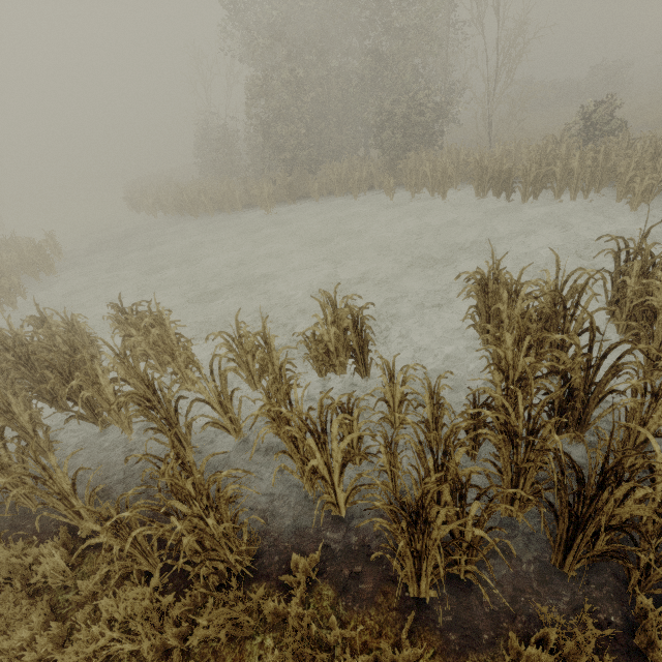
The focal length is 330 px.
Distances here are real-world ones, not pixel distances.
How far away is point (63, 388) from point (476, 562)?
6554mm

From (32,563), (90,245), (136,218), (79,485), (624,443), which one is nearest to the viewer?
(624,443)

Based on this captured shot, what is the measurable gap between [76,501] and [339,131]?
968 inches

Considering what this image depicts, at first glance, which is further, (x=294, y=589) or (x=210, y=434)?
(x=210, y=434)

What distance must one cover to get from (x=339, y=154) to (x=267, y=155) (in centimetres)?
564

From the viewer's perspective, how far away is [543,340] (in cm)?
546

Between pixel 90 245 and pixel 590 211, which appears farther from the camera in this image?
pixel 90 245

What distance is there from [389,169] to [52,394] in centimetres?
1876

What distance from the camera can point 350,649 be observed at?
3125mm

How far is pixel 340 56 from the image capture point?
2322 centimetres

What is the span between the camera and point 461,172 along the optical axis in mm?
16203

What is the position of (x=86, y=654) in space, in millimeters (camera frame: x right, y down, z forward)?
(-2425, 3204, 3281)

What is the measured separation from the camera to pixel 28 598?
388 cm

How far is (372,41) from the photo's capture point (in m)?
21.1

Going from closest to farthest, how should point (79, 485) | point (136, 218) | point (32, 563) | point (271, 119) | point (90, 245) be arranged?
point (32, 563)
point (79, 485)
point (271, 119)
point (90, 245)
point (136, 218)

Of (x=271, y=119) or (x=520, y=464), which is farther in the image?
(x=271, y=119)

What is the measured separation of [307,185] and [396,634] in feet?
69.3

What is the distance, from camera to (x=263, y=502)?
4574mm

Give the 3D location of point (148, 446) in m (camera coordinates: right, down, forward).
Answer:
(-3.24, 2.04, 5.87)

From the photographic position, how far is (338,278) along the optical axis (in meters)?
10.4

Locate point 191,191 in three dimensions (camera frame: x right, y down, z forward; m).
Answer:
(-9.10, -9.10, 21.64)

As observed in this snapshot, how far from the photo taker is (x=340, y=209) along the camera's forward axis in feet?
56.8

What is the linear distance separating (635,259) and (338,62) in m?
23.5
